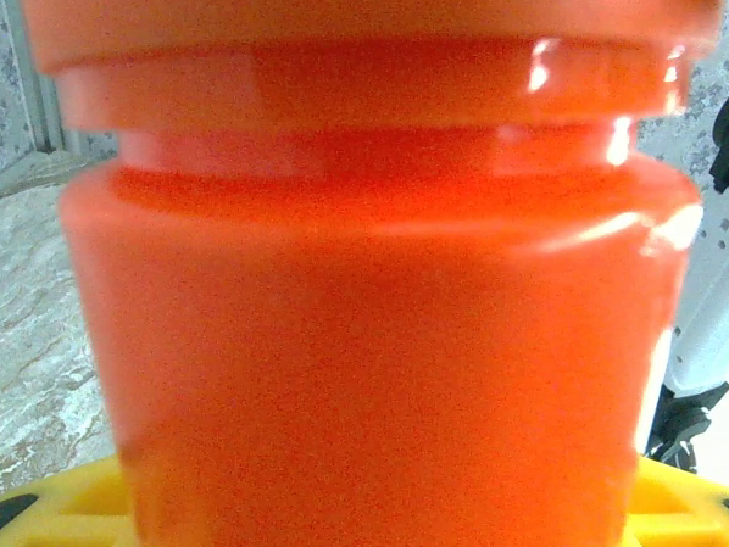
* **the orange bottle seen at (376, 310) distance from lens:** 5 centimeters
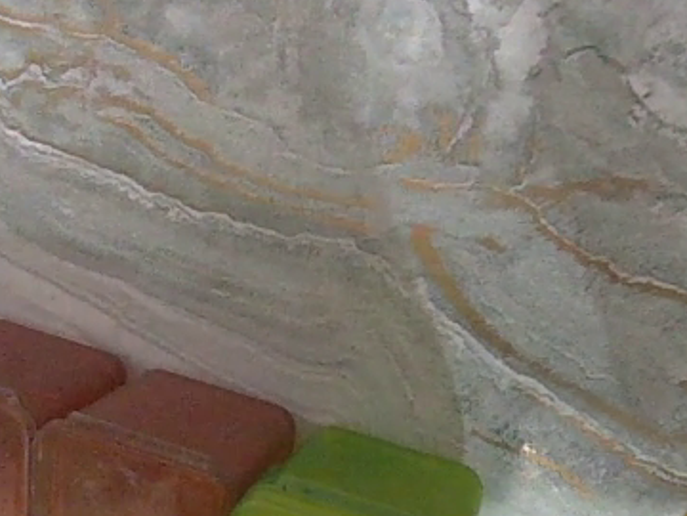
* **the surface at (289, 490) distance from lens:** 9 centimeters
